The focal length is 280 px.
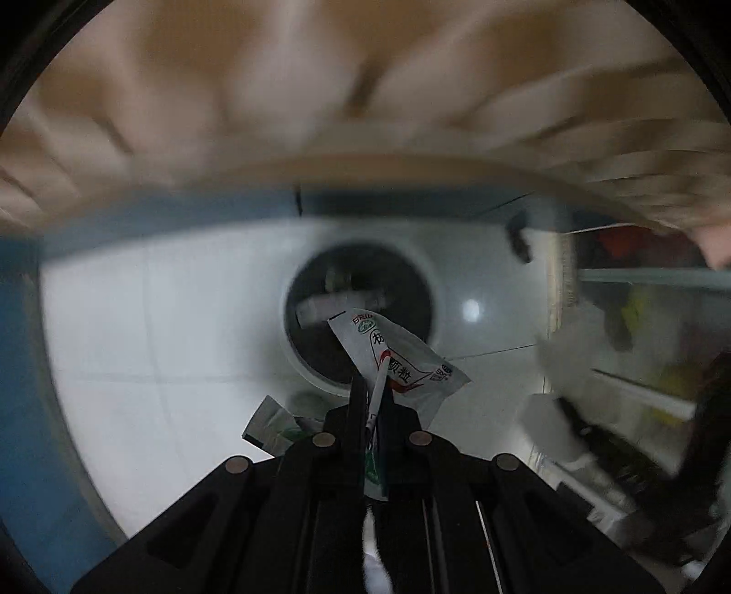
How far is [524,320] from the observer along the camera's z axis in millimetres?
765

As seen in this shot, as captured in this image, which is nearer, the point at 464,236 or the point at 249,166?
the point at 249,166

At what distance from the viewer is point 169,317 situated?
57.8 centimetres

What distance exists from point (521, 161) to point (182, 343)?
2.435 ft

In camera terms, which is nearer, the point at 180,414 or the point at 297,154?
the point at 297,154

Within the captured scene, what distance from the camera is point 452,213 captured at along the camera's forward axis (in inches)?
20.22

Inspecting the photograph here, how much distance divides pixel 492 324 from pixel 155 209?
81.7 cm

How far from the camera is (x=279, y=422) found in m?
0.119

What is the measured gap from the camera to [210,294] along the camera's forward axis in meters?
0.598

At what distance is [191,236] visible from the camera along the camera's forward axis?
22.58 inches

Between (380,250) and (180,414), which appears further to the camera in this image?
(180,414)

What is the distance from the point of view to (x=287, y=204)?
408 millimetres

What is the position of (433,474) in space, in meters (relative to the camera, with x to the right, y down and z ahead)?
(0.018, 0.044, 0.065)

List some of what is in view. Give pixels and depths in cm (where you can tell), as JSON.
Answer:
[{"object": "white snack wrapper", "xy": [393, 357], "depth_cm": 13.5}, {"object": "glass-fronted shelf", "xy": [640, 320]}, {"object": "round white trash bin", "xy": [302, 361], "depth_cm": 40.8}, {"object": "table", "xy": [366, 82], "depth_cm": 8.8}]

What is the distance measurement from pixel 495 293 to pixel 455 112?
702 mm

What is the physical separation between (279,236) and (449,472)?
63.7 cm

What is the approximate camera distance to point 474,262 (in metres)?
0.714

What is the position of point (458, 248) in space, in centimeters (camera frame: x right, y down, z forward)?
(23.8, -16.5, 70.1)
